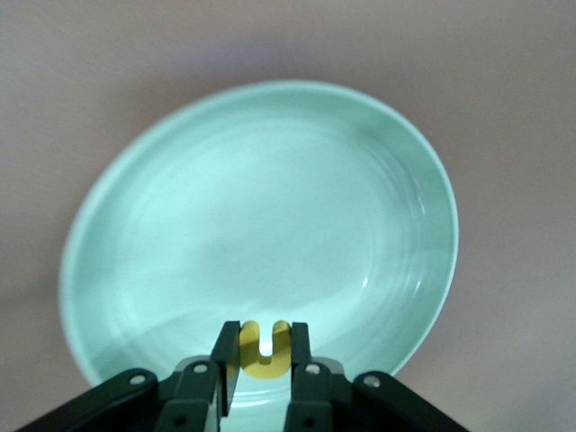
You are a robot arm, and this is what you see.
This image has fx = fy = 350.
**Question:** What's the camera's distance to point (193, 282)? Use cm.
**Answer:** About 18cm

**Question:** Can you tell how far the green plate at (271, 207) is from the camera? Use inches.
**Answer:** About 7in

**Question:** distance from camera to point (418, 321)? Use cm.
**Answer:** About 21cm

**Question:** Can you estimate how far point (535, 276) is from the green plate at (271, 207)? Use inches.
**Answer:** About 9in

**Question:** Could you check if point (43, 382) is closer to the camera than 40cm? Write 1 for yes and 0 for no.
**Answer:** 1

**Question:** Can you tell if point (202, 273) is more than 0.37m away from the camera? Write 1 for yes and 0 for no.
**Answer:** 0

